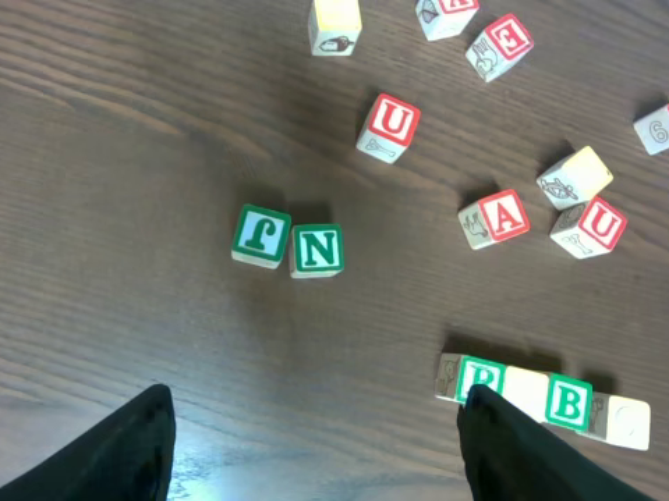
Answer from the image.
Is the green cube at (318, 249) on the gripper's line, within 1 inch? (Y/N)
N

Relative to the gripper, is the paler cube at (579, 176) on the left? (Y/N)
N

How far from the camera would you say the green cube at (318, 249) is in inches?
10.7 inches

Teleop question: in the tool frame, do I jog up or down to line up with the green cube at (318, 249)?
down

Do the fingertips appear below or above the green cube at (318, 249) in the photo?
below

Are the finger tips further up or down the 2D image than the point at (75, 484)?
up

